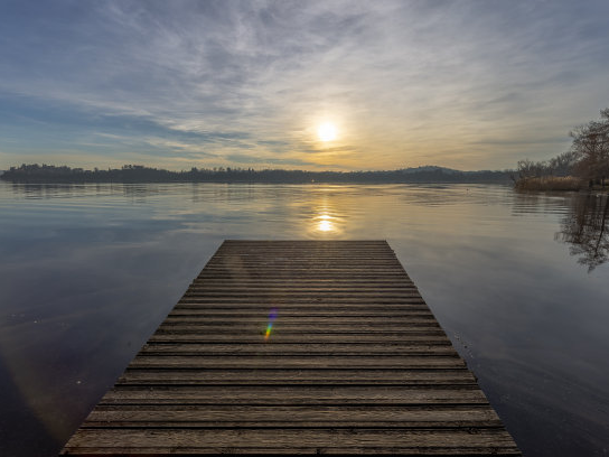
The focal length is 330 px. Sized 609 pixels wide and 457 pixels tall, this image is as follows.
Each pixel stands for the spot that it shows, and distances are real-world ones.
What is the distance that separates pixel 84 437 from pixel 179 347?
82.8 inches

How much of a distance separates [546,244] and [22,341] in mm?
24115

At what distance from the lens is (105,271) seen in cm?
1389

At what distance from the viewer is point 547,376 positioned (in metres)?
6.76

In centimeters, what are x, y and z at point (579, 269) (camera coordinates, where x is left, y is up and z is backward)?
(-1203, -180, -1478)

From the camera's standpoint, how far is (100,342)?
8.02 meters

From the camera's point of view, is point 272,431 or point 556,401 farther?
point 556,401

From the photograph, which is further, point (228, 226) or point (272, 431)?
point (228, 226)

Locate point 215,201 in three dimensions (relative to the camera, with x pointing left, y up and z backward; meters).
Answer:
(13.78, 4.19, -50.25)

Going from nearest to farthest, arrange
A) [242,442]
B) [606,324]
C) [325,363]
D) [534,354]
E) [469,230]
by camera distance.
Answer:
[242,442]
[325,363]
[534,354]
[606,324]
[469,230]

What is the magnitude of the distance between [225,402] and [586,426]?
5724 mm

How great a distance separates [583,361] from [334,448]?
22.2 ft

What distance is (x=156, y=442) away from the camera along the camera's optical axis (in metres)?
3.99

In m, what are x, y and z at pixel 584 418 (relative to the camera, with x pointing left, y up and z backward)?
(-4.64, -3.15, -5.58)

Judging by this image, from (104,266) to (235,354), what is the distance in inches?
464

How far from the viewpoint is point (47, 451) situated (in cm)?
475

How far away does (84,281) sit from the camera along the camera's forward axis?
1249 cm

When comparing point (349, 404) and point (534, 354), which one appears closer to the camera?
point (349, 404)

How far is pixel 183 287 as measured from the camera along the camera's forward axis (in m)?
12.3

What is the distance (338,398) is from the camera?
4.80 meters

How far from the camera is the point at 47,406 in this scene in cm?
570

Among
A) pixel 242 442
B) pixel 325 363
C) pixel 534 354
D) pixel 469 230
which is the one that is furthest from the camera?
pixel 469 230

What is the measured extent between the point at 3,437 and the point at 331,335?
18.4 feet
